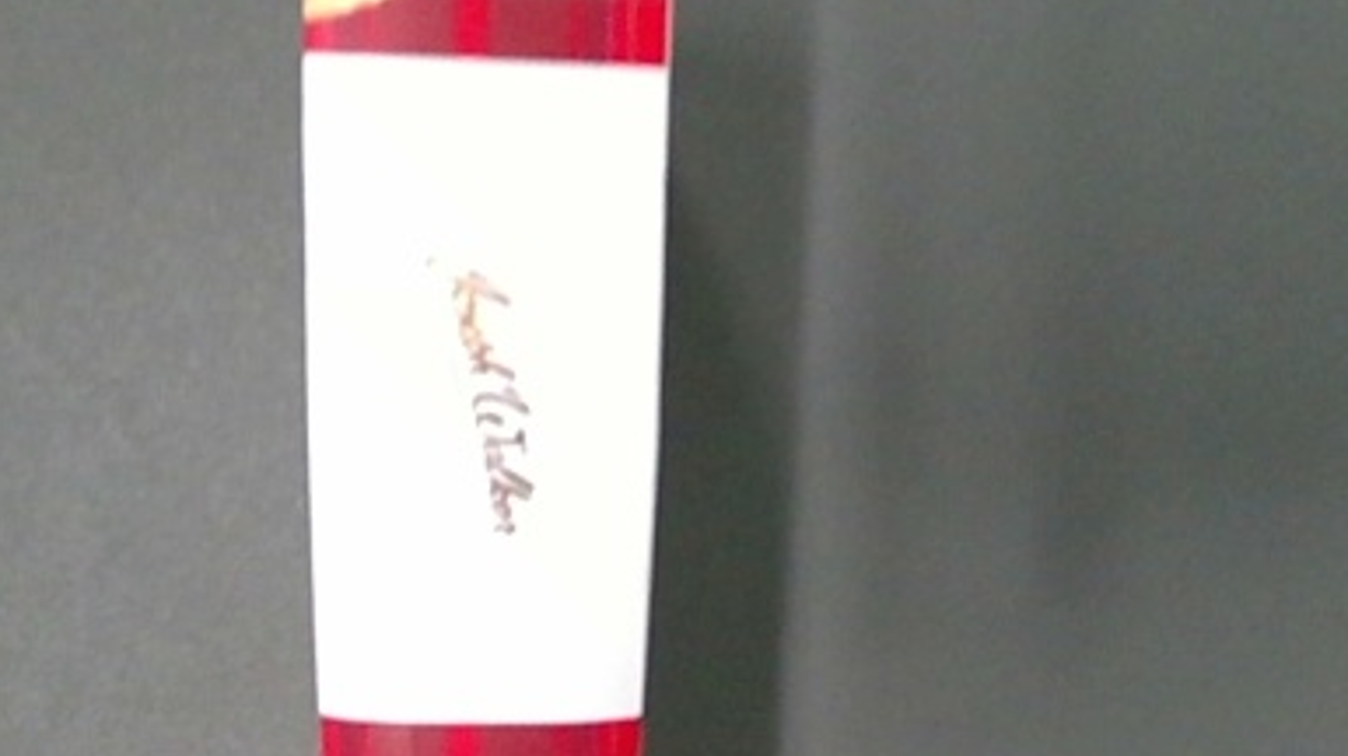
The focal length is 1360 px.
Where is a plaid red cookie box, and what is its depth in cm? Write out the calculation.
Location: (484, 621)
Endpoints: (313, 610), (645, 610)
Span in the image = 645 - 313 = 332 px
True span: about 3.7 cm
Distance = focal length * true span / span in the image = 1360 * 3.7 / 332 = 15.2 cm
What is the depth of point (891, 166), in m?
0.229
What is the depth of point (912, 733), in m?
0.242
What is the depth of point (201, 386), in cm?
22.9
